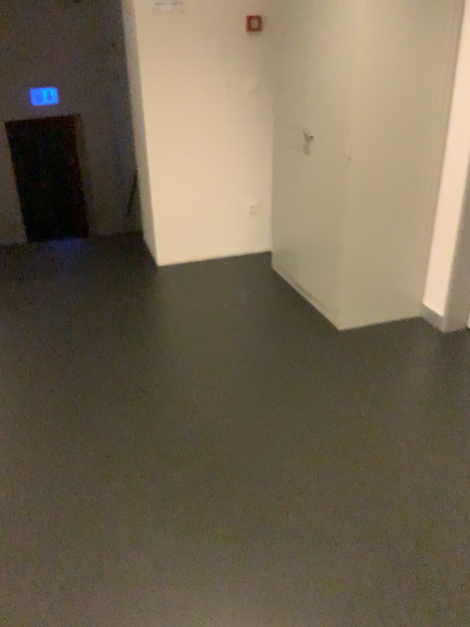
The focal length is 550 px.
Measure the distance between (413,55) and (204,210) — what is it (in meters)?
1.79

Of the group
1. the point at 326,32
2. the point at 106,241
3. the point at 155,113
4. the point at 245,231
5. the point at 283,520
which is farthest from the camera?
the point at 106,241

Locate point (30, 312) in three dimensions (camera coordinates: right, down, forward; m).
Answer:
(-1.21, 0.00, 3.24)

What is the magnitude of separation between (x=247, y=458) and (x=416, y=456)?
63 centimetres

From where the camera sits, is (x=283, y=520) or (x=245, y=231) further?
(x=245, y=231)

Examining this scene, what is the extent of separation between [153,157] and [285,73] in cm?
100

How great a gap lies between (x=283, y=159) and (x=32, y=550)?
254 centimetres

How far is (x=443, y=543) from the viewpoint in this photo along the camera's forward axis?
1.72m

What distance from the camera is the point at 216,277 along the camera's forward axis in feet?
12.1

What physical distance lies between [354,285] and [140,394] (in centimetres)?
125

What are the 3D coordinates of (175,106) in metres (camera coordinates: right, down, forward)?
(-0.38, -1.33, 3.51)

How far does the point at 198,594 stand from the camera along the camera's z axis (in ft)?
5.14

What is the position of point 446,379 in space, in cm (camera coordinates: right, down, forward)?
(98, 30, 255)

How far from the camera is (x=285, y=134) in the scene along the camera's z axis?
327cm

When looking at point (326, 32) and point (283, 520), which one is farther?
point (326, 32)

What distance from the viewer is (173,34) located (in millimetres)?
3322

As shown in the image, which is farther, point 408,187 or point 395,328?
point 395,328

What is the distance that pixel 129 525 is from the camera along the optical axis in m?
1.79

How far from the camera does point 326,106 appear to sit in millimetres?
2730

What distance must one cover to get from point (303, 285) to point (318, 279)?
23 cm

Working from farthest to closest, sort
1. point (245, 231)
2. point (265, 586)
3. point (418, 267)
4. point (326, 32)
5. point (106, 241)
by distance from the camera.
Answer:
1. point (106, 241)
2. point (245, 231)
3. point (418, 267)
4. point (326, 32)
5. point (265, 586)

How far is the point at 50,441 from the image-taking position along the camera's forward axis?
219 centimetres

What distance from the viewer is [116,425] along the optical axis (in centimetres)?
227
